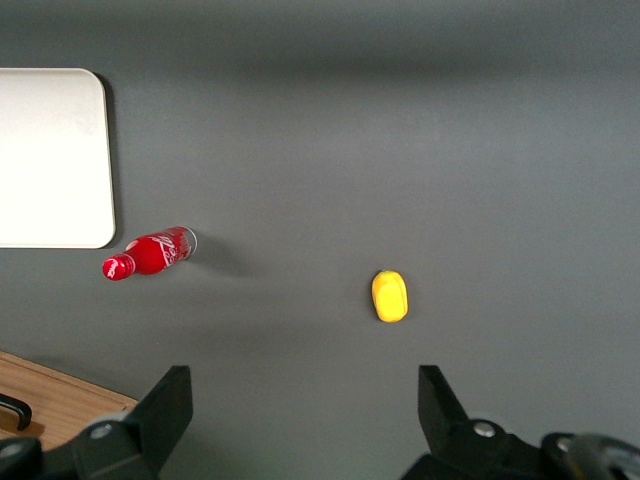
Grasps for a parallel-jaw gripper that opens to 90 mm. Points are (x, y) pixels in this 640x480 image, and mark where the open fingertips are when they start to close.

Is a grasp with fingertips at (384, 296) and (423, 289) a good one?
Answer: No

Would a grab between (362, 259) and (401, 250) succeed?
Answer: No

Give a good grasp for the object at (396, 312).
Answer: [[365, 297], [410, 289]]

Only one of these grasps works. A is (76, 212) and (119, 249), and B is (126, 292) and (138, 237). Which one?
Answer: B

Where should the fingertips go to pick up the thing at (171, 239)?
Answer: [[126, 241], [143, 279]]

